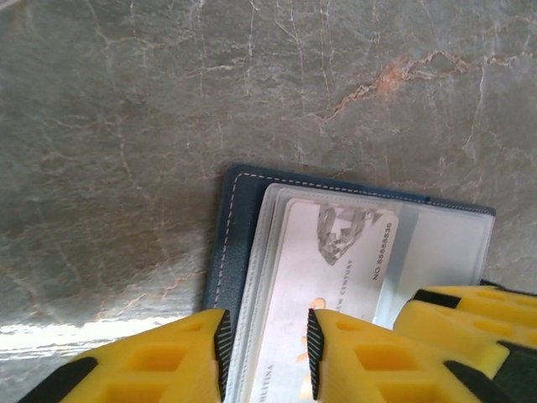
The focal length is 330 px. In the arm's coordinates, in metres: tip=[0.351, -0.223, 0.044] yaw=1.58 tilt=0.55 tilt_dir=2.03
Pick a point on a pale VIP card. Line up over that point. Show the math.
Pale VIP card: pixel (334, 248)
Going straight down, the gripper lands at: (234, 288)
Offset right in the image ≈ 0.040 m
Offset up in the image ≈ 0.009 m
Image right, in the arm's axes = (cos(yaw), sin(yaw)) = (cos(1.58), sin(1.58)) = (-0.009, 1.000)
Image up, in the arm's axes = (-sin(yaw), cos(yaw)) = (-1.000, -0.009)
Move = offset right × image right + offset up × image up = 0.040 × (-0.009, 1.000) + 0.009 × (-1.000, -0.009) = (-0.009, 0.040) m
Goal = tip + move = (0.351, -0.223) + (-0.009, 0.040) = (0.342, -0.183) m
Length of the move = √((-0.009)² + 0.040²) = 0.041 m
Lined up before the move (within 0.02 m)? 0.041 ≥ 0.02, so no
